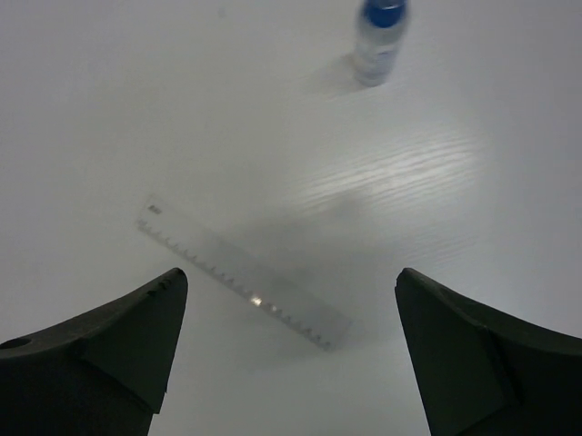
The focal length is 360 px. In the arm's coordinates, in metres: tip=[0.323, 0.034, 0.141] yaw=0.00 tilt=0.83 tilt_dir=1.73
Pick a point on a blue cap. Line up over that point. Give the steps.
Blue cap: pixel (383, 13)
Where the gripper would land: (323, 243)
Gap right in the image ≈ 0.043 m
Gap up in the image ≈ 0.135 m
Image right, in the arm's axes = (cos(yaw), sin(yaw)) = (cos(0.00), sin(0.00)) = (1.000, 0.000)
Image up, in the arm's axes = (-sin(yaw), cos(yaw)) = (0.000, 1.000)
Move = gap right × image right + gap up × image up = 0.043 × (1.000, 0.000) + 0.135 × (0.000, 1.000) = (0.043, 0.135) m
Target = tip + move = (0.323, 0.034) + (0.043, 0.135) = (0.366, 0.169) m
Length of the move = √(0.043² + 0.135²) = 0.142 m
Lined up already (within 0.02 m)? 0.142 ≥ 0.02, so no
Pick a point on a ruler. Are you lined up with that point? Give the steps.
Ruler: pixel (304, 312)
Where the gripper would land: (323, 243)
Gap right in the image ≈ -0.017 m
Gap up in the image ≈ -0.060 m
Image right, in the arm's axes = (cos(yaw), sin(yaw)) = (cos(0.00), sin(0.00)) = (1.000, 0.000)
Image up, in the arm's axes = (-sin(yaw), cos(yaw)) = (0.000, 1.000)
Move = gap right × image right + gap up × image up = -0.017 × (1.000, 0.000) + (-0.060) × (0.000, 1.000) = (-0.017, -0.060) m
Target = tip + move = (0.323, 0.034) + (-0.017, -0.060) = (0.306, -0.026) m
Length of the move = √((-0.017)² + (-0.060)²) = 0.062 m
Lined up (within 0.02 m)? 0.062 ≥ 0.02, so no
